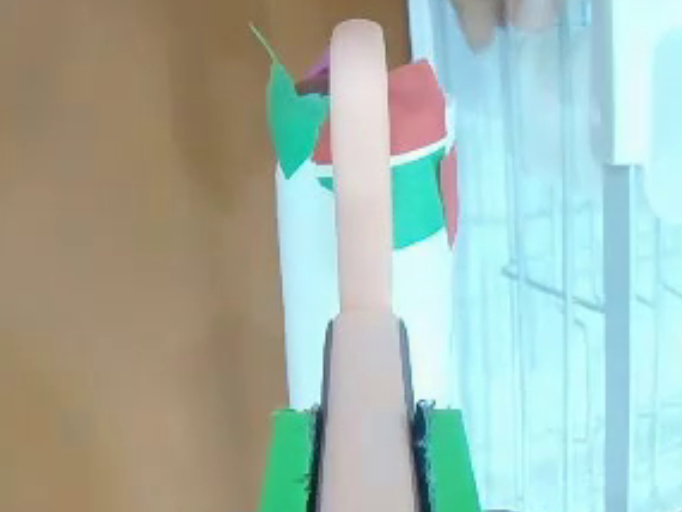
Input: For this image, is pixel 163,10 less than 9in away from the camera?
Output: Nope
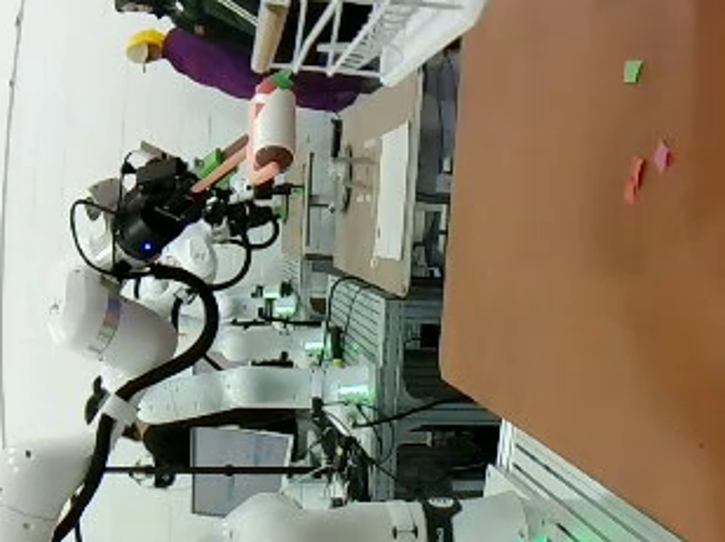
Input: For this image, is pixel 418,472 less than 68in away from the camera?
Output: Nope
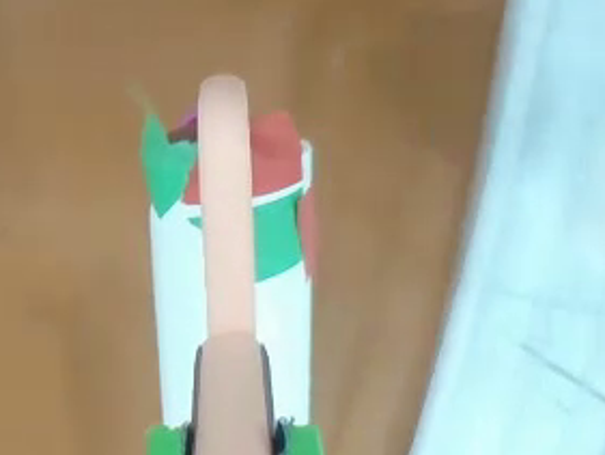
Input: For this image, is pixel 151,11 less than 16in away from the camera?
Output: Yep
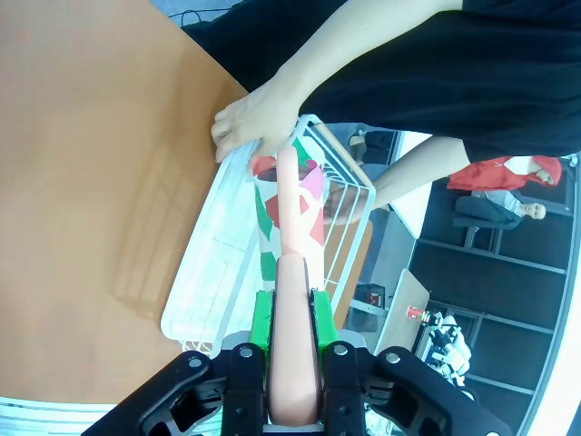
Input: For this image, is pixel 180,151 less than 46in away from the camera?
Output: Yep
